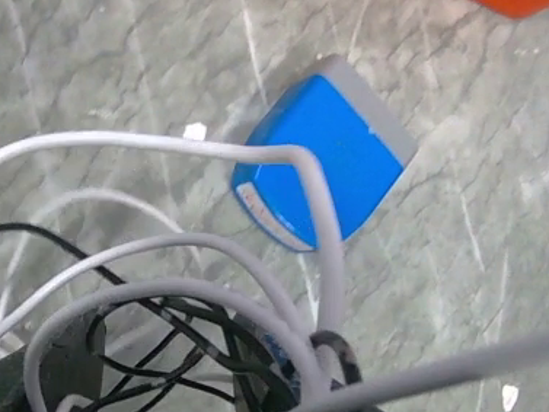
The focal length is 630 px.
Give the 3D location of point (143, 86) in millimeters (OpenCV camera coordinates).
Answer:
(-40, -36, 188)

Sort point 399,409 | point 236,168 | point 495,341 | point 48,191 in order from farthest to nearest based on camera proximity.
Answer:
1. point 495,341
2. point 399,409
3. point 236,168
4. point 48,191

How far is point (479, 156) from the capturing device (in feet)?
0.838

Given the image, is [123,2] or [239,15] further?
[239,15]

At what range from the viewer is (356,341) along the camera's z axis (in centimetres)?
21.7

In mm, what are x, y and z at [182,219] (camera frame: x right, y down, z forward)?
(-28, 4, 190)

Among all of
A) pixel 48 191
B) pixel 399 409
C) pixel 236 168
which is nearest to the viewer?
pixel 48 191

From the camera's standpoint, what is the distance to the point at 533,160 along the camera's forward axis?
0.886ft

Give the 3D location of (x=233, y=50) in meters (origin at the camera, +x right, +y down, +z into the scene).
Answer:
(-0.014, -0.050, 0.205)

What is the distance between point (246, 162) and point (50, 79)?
61 millimetres

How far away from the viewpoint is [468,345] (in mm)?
243

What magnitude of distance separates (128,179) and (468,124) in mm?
138

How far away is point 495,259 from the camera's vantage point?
0.254 metres

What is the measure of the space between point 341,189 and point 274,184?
0.022 m

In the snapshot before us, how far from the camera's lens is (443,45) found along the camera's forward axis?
9.91 inches

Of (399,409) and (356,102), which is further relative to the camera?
(399,409)

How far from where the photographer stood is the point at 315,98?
0.632ft

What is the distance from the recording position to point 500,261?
0.255 m

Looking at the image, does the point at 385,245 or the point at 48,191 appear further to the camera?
the point at 385,245

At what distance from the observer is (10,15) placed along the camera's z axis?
0.558 feet

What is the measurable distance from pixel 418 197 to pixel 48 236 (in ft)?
0.440

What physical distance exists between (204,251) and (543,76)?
0.171m

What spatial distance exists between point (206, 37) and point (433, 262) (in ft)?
0.377
